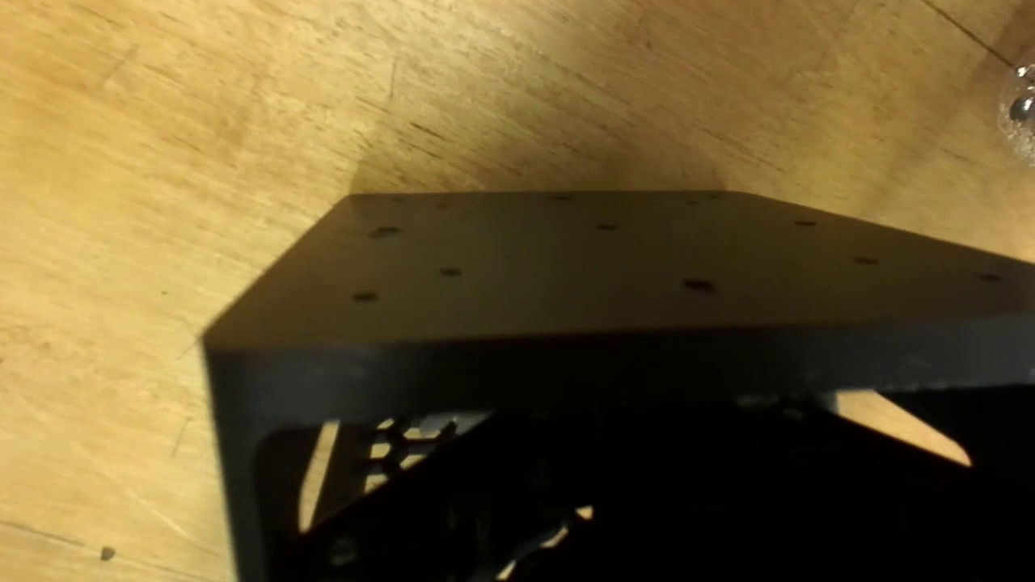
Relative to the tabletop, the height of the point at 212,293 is 0.0 inches.
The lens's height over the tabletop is 7.9 inches.
